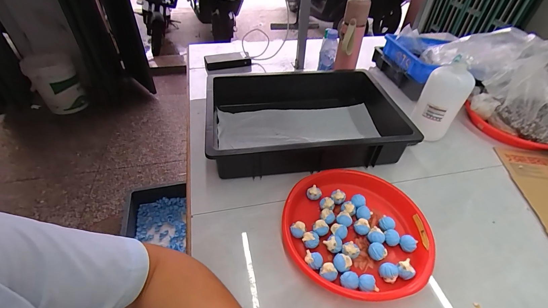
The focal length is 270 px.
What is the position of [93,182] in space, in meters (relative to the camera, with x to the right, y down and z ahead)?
(-0.950, 0.148, 1.426)

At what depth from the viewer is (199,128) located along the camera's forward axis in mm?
687

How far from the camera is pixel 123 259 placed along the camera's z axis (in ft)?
1.10

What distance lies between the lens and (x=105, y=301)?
0.30 metres

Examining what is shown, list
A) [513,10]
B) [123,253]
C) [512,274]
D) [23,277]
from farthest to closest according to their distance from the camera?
[513,10] > [512,274] > [123,253] > [23,277]

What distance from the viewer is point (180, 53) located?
2.44 metres

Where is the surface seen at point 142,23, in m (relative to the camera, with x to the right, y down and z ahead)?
(-1.099, -1.088, 2.255)

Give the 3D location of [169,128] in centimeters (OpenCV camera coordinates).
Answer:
(-67.7, -16.5, 175.6)

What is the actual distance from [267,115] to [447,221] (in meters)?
0.47

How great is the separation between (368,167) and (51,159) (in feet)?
5.67

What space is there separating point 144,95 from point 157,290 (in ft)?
6.43

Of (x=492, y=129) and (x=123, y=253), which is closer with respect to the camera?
(x=123, y=253)

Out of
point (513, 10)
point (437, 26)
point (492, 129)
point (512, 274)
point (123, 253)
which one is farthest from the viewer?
point (437, 26)

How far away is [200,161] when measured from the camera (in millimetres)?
602

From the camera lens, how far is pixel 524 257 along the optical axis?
47.4 centimetres

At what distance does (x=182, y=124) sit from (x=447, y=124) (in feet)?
4.94

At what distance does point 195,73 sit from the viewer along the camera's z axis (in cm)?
90.5

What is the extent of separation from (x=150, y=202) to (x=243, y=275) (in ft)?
3.45

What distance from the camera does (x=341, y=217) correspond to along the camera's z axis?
49.1 centimetres

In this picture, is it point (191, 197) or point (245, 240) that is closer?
point (245, 240)

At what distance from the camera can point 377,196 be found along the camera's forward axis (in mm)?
536

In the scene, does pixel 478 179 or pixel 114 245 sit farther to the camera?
pixel 478 179

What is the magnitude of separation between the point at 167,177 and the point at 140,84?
3.104ft
